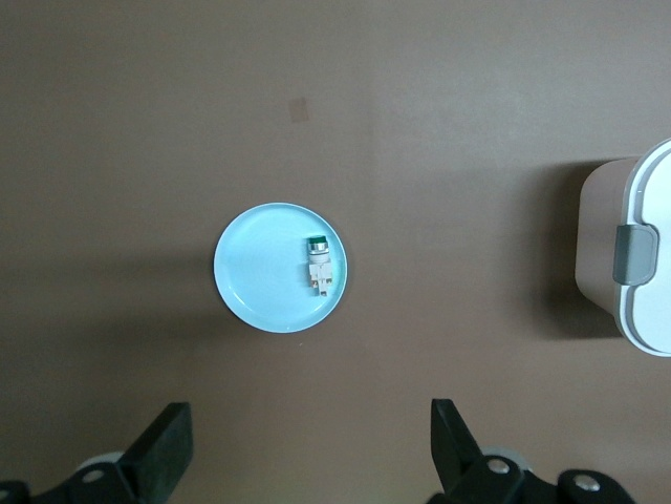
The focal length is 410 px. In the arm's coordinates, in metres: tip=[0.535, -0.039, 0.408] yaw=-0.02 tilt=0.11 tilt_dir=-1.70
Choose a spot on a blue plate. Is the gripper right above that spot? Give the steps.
Blue plate: at (262, 273)
Where the gripper would land: (335, 242)
Gap right in the picture ≈ -0.104 m
Gap up in the picture ≈ -0.044 m
Picture right, in the arm's axes = (cos(yaw), sin(yaw)) = (cos(-0.02), sin(-0.02)) = (1.000, -0.020)
Picture up, in the arm's axes = (-sin(yaw), cos(yaw)) = (0.020, 1.000)
Move = gap right × picture right + gap up × picture up = -0.104 × (1.000, -0.020) + (-0.044) × (0.020, 1.000) = (-0.105, -0.042) m
Goal = tip + move = (0.535, -0.039) + (-0.105, -0.042) = (0.430, -0.081) m
Length of the move = √((-0.105)² + (-0.042)²) = 0.113 m
Lined up (within 0.02 m)? 0.113 ≥ 0.02, so no
